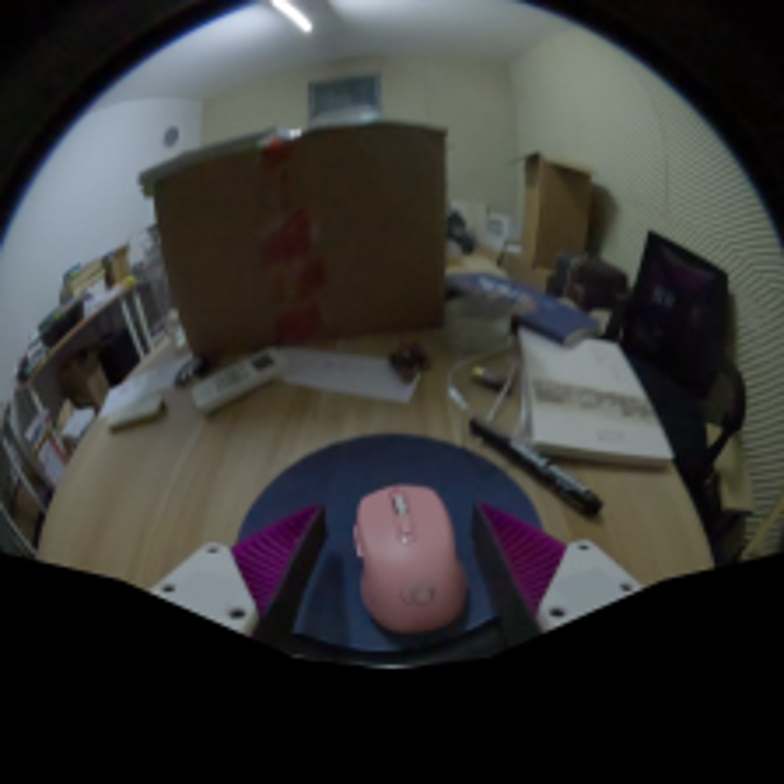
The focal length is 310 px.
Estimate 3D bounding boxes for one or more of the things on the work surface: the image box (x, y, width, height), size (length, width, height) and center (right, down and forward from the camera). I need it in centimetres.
black marker pen: [469, 416, 133, 102], [14.5, 1.5, 1.7], [12.1, 6.4, 23.8] cm

